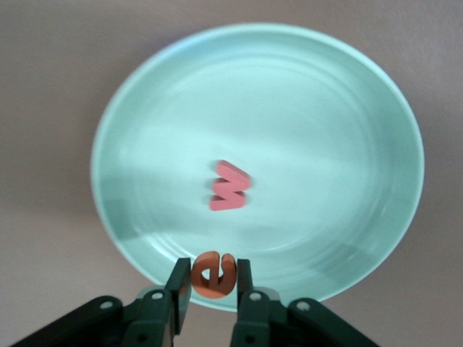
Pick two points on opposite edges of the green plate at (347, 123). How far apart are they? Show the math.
True size: about 19.0 cm
Edge pixels: (95, 134), (422, 186)
Size in the image = sqrt((422 - 95)^2 + (186 - 134)^2) = 331 px
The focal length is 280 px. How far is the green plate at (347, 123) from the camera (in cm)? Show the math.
Depth = focal length * true size / size in the image = 280 * 19.0 / 331 = 16.1 cm
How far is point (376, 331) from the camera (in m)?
0.261
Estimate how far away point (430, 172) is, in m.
0.189
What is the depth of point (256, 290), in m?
0.119
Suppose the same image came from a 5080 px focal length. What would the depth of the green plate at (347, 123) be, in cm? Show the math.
Depth = focal length * true size / size in the image = 5080 * 19.0 / 331 = 291.6 cm
